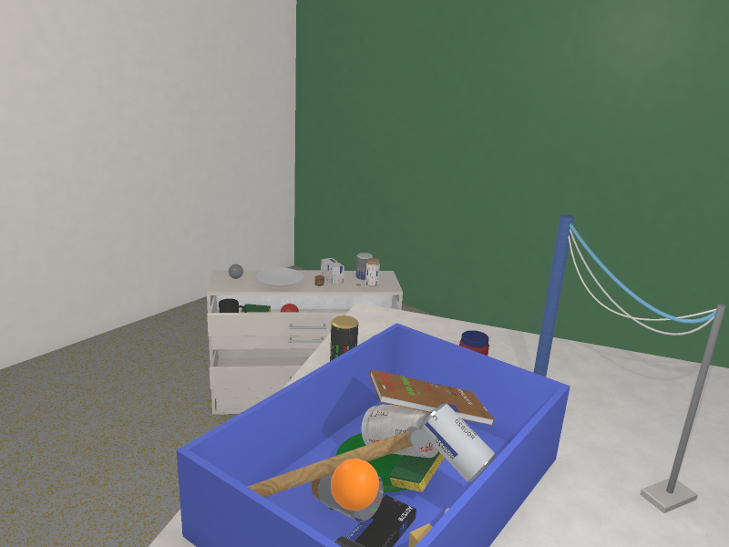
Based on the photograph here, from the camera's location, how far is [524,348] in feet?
5.571

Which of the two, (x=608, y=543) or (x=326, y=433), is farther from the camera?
(x=326, y=433)

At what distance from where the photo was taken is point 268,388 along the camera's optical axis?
280.9 centimetres

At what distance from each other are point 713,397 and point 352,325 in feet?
2.907

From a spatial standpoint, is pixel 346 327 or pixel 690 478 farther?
pixel 346 327

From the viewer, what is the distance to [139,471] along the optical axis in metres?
2.527

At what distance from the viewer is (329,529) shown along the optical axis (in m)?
1.053

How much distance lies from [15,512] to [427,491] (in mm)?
1852

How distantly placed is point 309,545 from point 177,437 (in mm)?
2094

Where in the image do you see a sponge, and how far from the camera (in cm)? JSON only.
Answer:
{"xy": [415, 471], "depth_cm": 112.4}

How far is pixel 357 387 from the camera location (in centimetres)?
132.8

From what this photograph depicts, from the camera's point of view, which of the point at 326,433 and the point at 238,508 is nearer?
the point at 238,508

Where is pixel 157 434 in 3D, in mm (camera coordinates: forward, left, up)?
(2758, 907, -704)

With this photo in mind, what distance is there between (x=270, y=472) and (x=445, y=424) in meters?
0.344

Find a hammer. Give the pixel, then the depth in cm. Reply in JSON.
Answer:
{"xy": [333, 462], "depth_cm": 100.7}

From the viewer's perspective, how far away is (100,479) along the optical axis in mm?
2477

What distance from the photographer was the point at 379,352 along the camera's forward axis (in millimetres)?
1364

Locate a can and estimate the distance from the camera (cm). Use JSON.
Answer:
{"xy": [343, 335], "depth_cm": 150.3}

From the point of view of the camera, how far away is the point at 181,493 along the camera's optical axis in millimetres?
991

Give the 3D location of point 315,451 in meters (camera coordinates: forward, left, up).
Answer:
(1.242, 0.096, -0.351)
